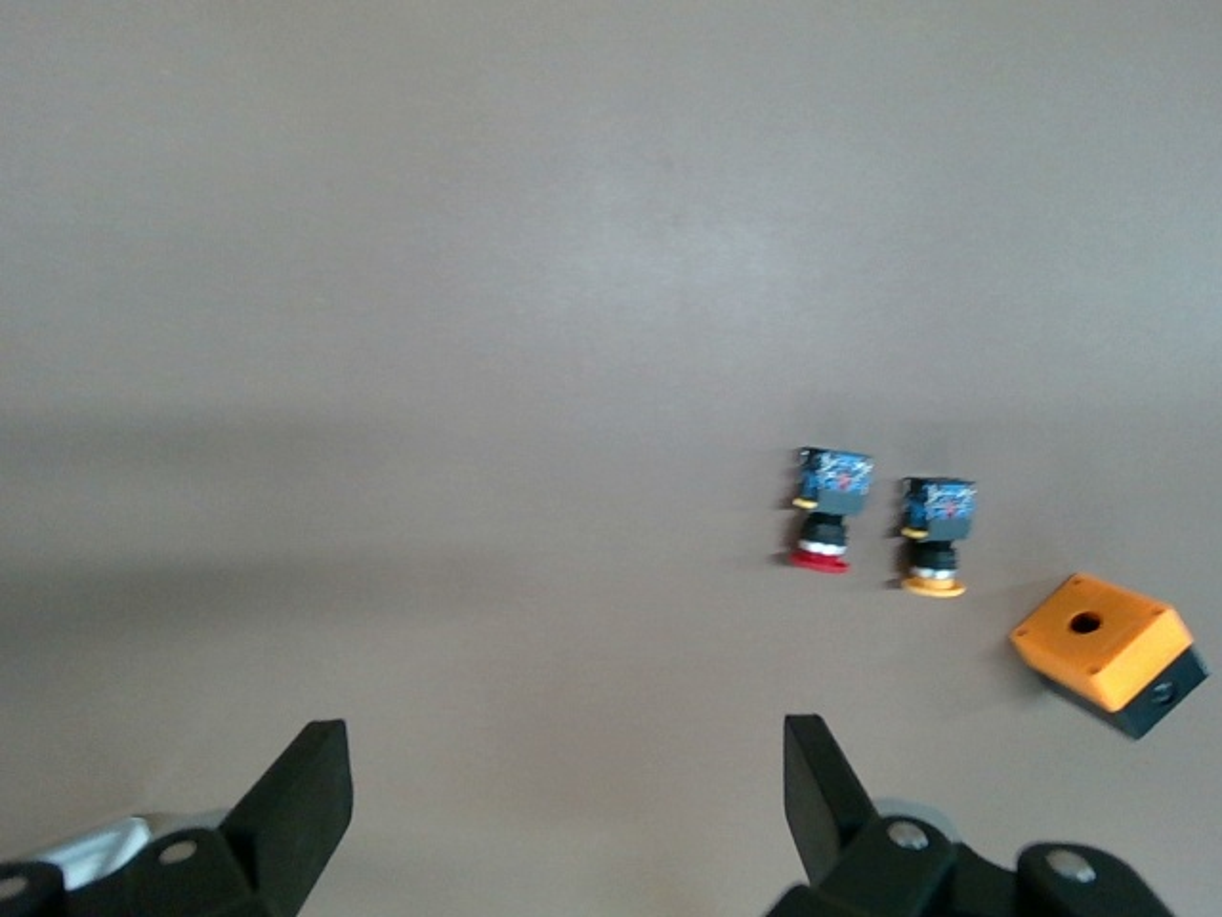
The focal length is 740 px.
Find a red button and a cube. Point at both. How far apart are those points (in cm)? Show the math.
Red button: pixel (825, 507), depth ≈ 45.9 cm
Cube: pixel (1112, 652), depth ≈ 47.4 cm
Gap across the image ≈ 21.4 cm
Depth gap = 47.4 - 45.9 = 1.5 cm
Straight-line distance = sqrt(gap across the image^2 + depth gap^2) = sqrt(21.4^2 + 1.5^2) = 21.5 cm
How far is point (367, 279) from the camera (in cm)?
40.0
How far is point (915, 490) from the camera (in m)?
0.490
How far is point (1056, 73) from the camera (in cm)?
46.8
